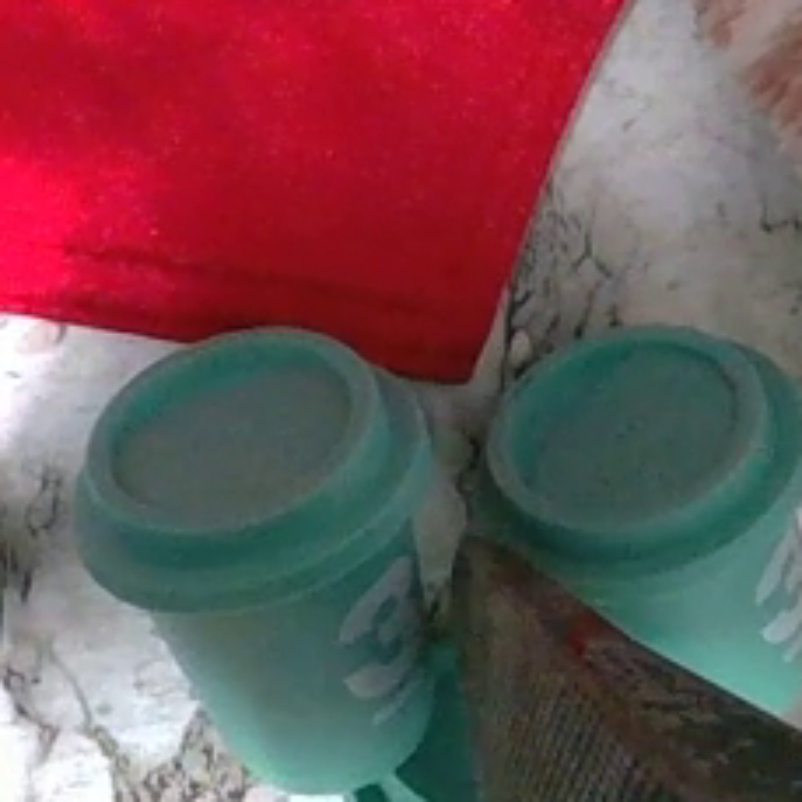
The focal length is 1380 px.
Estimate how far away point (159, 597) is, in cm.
12.6
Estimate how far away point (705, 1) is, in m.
0.14
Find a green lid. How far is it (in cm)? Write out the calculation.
Position in the image: (257, 460)
Edges: (77, 512), (421, 426)
Size in pixels = sqrt((421 - 77)^2 + (512 - 426)^2) = 355 px
Physical size ≈ 3.4 cm
Distance = focal length * physical size / size in pixels = 1380 * 3.4 / 355 = 13.2 cm
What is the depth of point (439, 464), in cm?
16.5
